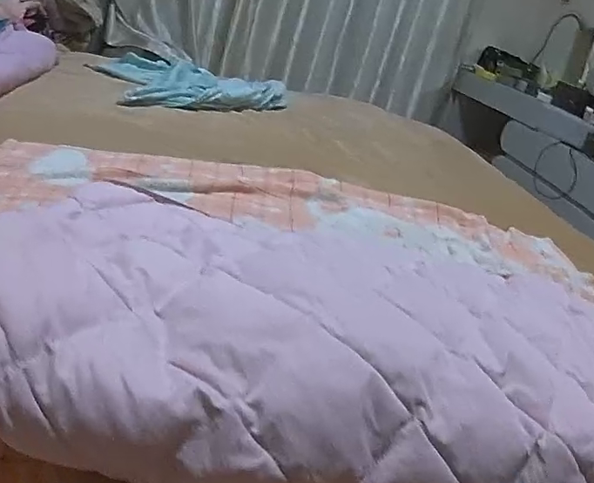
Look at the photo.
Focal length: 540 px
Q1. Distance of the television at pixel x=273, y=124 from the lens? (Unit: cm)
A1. I'd need a view that shows the television, and this one doesn't.

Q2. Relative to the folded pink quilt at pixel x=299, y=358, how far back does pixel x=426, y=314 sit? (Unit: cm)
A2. Looks like 8.1 centimeters.

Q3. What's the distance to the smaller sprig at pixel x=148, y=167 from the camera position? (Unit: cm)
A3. There isn't a smaller sprig in this view.

